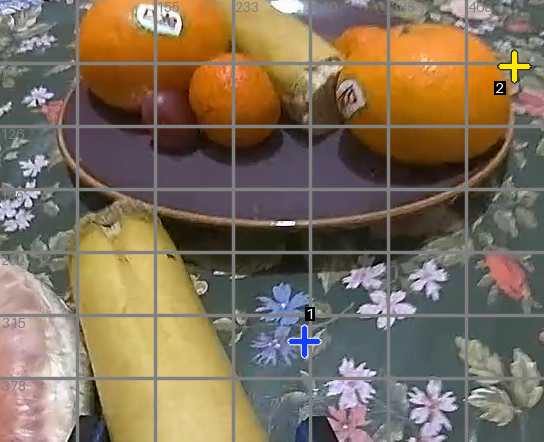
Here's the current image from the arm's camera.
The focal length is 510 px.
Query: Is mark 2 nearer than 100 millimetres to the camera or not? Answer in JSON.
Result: {"result": false}
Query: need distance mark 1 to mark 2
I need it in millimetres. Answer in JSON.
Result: {"result_mm": 229}
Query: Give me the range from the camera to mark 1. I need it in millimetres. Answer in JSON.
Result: {"result_mm": 141}
